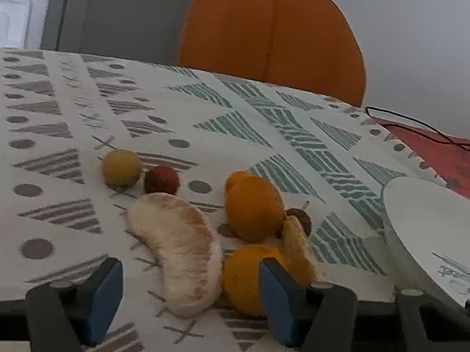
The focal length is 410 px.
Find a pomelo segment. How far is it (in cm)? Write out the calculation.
Pixel: (181, 254)
Edge pixels: (158, 260), (214, 234)
Span in the image = sqrt((214 - 158)^2 + (260 - 234)^2) = 62 px
Real span ≈ 3.6 cm
Depth = focal length * real span / span in the image = 410 * 3.6 / 62 = 23.8 cm
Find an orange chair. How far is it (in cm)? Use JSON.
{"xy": [275, 32], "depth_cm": 86.2}
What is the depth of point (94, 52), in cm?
166.6
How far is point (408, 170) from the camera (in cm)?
46.9
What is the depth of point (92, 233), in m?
0.23
